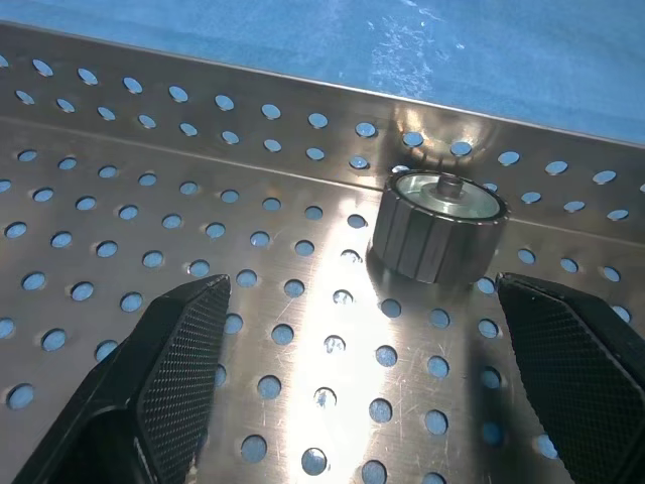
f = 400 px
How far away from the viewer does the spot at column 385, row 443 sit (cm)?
9
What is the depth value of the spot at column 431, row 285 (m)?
0.12
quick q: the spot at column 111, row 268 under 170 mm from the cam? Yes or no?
Yes
